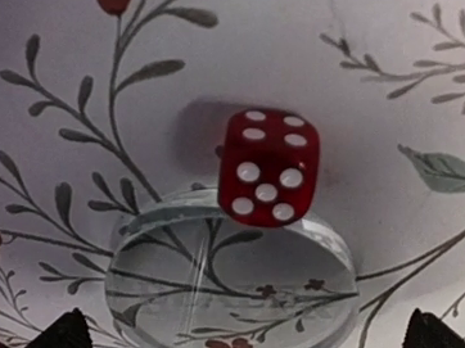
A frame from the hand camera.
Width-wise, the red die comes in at 1.6 cm.
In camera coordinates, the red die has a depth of 6.9 cm.
